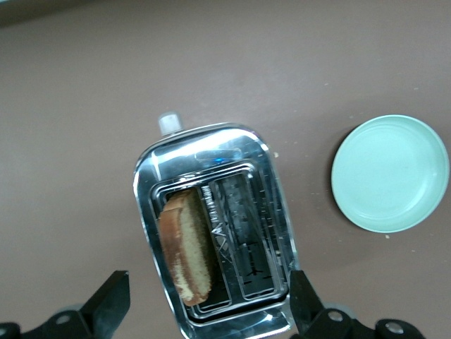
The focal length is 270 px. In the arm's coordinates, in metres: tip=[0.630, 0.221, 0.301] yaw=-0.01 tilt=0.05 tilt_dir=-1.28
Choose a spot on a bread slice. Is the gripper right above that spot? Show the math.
Bread slice: at (185, 239)
Where the gripper would land: (216, 215)
Offset right in the image ~ -0.029 m
Offset up in the image ~ -0.013 m
Image right, in the arm's axes = (cos(yaw), sin(yaw)) = (cos(-0.01), sin(-0.01)) = (1.000, -0.010)
Image up, in the arm's axes = (-sin(yaw), cos(yaw)) = (0.010, 1.000)
Move = offset right * image right + offset up * image up = -0.029 * (1.000, -0.010) + (-0.013) * (0.010, 1.000) = (-0.029, -0.013) m
Goal = tip + move = (0.630, 0.221) + (-0.029, -0.013) = (0.601, 0.208) m
Length of the move = sqrt((-0.029)**2 + (-0.013)**2) = 0.032 m
Lined up (within 0.02 m)? 0.032 >= 0.02, so no
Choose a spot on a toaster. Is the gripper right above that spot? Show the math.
Toaster: at (223, 160)
Where the gripper would land: (216, 215)
Offset right in the image ~ 0.007 m
Offset up in the image ~ 0.058 m
Image right, in the arm's axes = (cos(yaw), sin(yaw)) = (cos(-0.01), sin(-0.01)) = (1.000, -0.010)
Image up, in the arm's axes = (-sin(yaw), cos(yaw)) = (0.010, 1.000)
Move = offset right * image right + offset up * image up = 0.007 * (1.000, -0.010) + 0.058 * (0.010, 1.000) = (0.008, 0.058) m
Goal = tip + move = (0.630, 0.221) + (0.008, 0.058) = (0.638, 0.279) m
Length of the move = sqrt(0.008**2 + 0.058**2) = 0.059 m
Lined up (within 0.02 m)? 0.059 >= 0.02, so no
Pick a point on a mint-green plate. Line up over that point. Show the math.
Mint-green plate: at (390, 169)
Where the gripper would land: (216, 215)
Offset right in the image ~ 0.298 m
Offset up in the image ~ 0.020 m
Image right, in the arm's axes = (cos(yaw), sin(yaw)) = (cos(-0.01), sin(-0.01)) = (1.000, -0.010)
Image up, in the arm's axes = (-sin(yaw), cos(yaw)) = (0.010, 1.000)
Move = offset right * image right + offset up * image up = 0.298 * (1.000, -0.010) + 0.020 * (0.010, 1.000) = (0.298, 0.017) m
Goal = tip + move = (0.630, 0.221) + (0.298, 0.017) = (0.928, 0.238) m
Length of the move = sqrt(0.298**2 + 0.017**2) = 0.298 m
Lined up to begin with (within 0.02 m)? 0.298 >= 0.02, so no
